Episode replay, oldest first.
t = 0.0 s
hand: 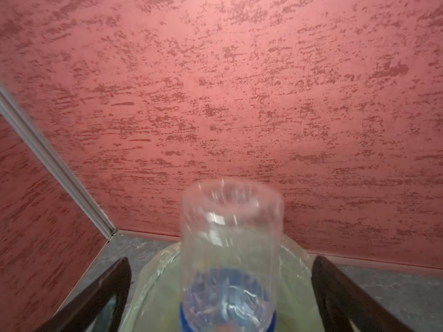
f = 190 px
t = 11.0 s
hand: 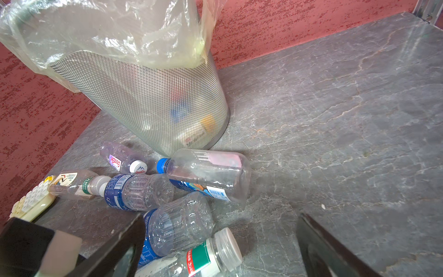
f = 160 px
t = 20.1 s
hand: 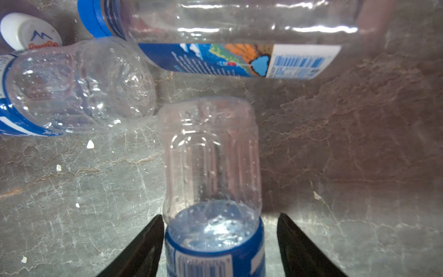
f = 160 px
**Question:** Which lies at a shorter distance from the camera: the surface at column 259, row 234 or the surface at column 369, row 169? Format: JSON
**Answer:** {"estimate": "surface at column 259, row 234"}

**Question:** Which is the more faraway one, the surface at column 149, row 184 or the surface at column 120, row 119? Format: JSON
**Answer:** {"estimate": "surface at column 149, row 184"}

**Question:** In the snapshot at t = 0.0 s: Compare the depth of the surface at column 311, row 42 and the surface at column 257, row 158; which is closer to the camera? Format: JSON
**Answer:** {"estimate": "surface at column 311, row 42"}

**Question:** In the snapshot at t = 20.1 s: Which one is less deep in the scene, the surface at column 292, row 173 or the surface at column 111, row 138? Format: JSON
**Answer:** {"estimate": "surface at column 292, row 173"}

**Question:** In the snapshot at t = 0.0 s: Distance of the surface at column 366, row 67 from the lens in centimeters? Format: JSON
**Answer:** {"estimate_cm": 26.9}

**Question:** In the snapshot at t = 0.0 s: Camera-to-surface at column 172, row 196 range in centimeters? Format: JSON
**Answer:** {"estimate_cm": 56.4}

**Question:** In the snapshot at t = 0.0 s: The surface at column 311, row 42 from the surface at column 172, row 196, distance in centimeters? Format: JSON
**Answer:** {"estimate_cm": 47.8}

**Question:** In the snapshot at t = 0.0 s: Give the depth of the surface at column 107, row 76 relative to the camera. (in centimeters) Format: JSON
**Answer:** {"estimate_cm": 37.3}

